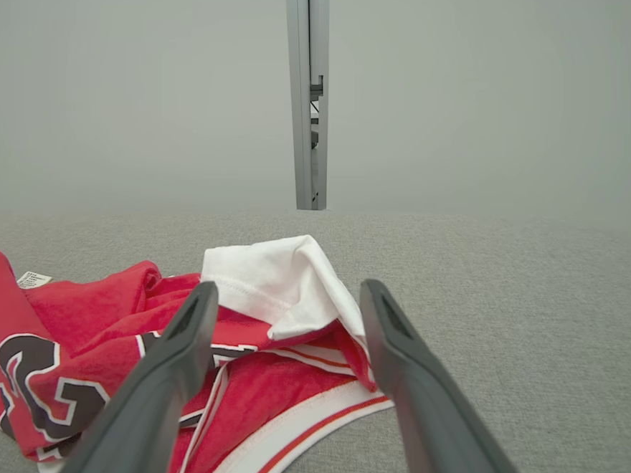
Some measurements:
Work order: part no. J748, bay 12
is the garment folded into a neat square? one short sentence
No, it's lying in a crumpled heap.

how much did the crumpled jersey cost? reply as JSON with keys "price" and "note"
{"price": null, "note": "can't tell the price from the photo"}

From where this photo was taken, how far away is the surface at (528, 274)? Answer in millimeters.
roughly 308 mm

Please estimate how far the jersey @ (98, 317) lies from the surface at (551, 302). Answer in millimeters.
roughly 320 mm

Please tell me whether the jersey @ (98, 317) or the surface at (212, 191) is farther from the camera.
the surface at (212, 191)

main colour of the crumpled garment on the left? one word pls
Red

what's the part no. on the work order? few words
Part no. J748

